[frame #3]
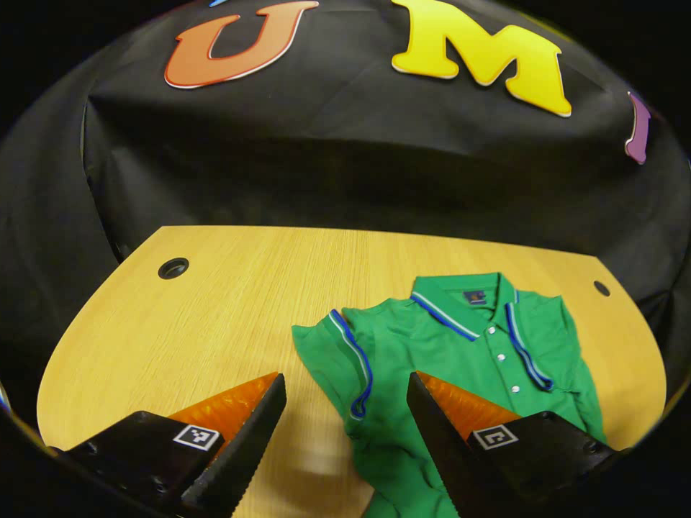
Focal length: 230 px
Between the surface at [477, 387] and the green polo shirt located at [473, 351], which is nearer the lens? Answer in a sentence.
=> The surface at [477, 387] is closest.
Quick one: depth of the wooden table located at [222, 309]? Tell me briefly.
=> Roughly 21.1 cm.
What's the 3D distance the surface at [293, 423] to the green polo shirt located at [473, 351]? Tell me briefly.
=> Estimated: 17.5 cm.
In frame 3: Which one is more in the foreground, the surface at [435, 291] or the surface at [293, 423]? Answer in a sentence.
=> The surface at [293, 423] is closer to the camera.
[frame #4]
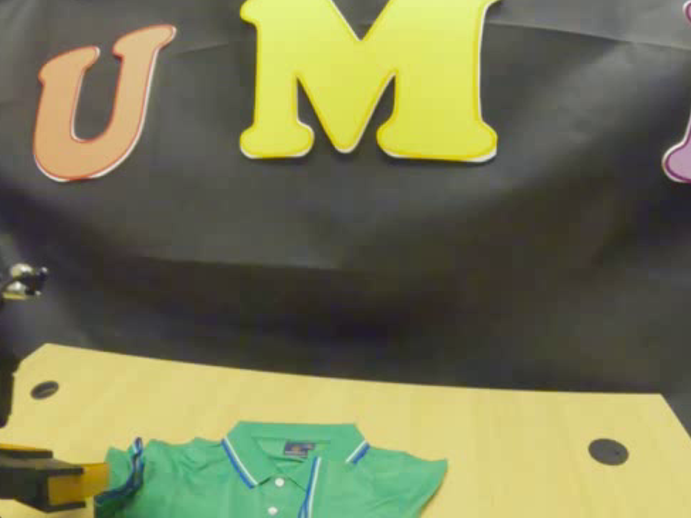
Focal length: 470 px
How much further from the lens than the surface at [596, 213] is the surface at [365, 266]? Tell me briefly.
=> by 10.2 cm
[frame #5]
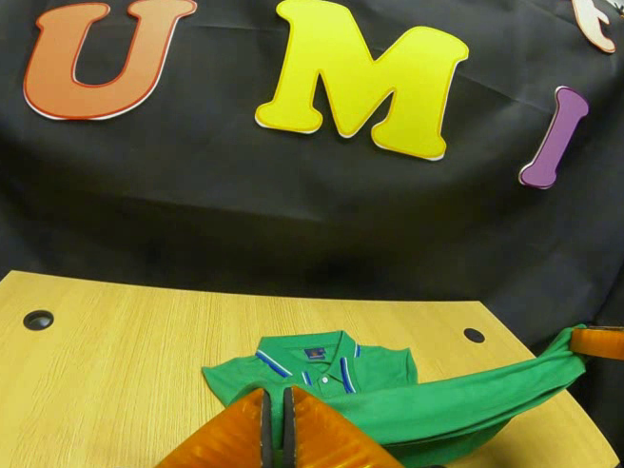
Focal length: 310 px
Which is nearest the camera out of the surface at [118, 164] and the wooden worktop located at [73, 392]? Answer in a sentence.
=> The wooden worktop located at [73, 392] is closest.
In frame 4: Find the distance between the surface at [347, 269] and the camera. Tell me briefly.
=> Around 61.7 cm.
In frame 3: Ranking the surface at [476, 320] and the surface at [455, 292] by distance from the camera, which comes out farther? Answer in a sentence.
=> The surface at [455, 292], it's more distant.
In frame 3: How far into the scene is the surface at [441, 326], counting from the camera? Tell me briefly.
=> Approximately 20.4 cm.
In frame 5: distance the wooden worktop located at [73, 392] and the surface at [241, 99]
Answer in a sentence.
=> They're about 45.3 cm apart.
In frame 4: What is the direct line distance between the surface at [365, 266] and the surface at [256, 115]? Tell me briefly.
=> Somewhere around 28.0 cm.
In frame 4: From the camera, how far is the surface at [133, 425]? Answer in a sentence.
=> I'd estimate 52.2 cm.
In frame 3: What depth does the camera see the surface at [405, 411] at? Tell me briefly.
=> Around 13.7 cm.
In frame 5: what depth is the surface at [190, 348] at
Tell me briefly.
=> Close to 35.1 cm.
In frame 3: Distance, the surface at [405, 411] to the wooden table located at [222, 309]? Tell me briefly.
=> About 20.3 cm.
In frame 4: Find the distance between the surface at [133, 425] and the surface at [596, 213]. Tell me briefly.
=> ~67.4 cm
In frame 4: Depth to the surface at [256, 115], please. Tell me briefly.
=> About 58.6 cm from the camera.
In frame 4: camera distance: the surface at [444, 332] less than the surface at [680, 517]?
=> Nope
